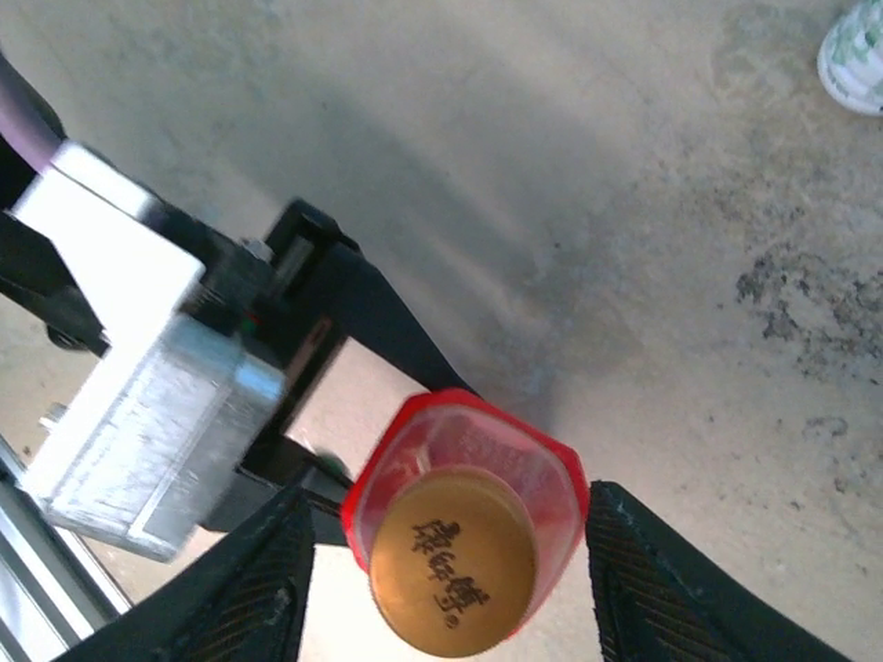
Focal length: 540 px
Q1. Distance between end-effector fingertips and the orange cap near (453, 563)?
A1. Something like 9 mm.

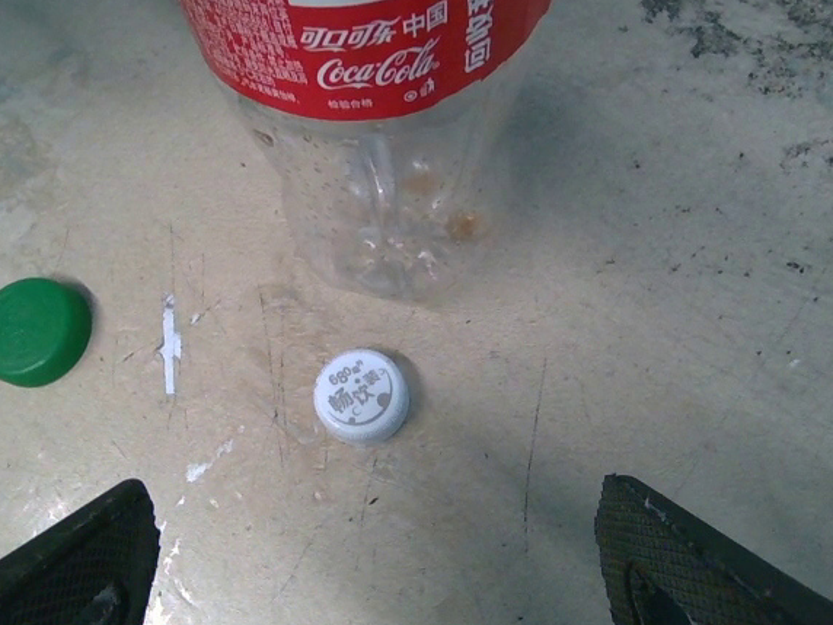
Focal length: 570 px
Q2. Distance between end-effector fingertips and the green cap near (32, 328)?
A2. Something like 166 mm.

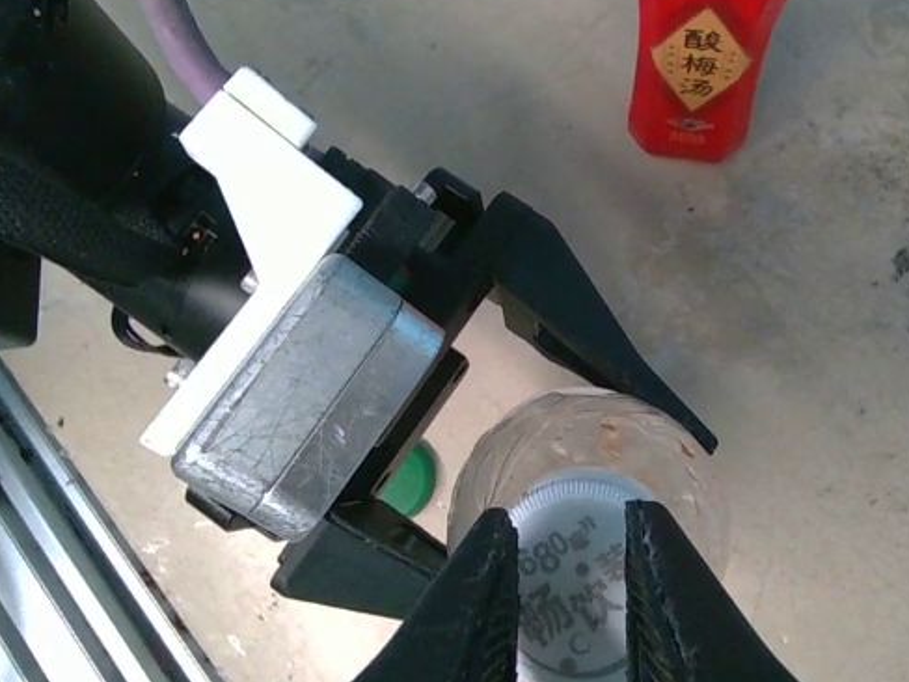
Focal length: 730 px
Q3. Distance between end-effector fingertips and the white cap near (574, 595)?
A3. Something like 10 mm.

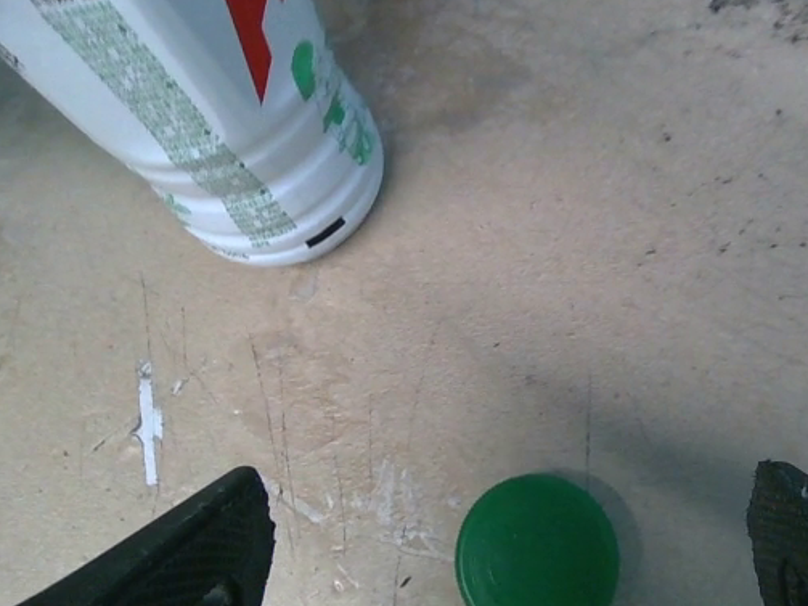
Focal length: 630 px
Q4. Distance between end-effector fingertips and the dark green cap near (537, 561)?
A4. Something like 63 mm.

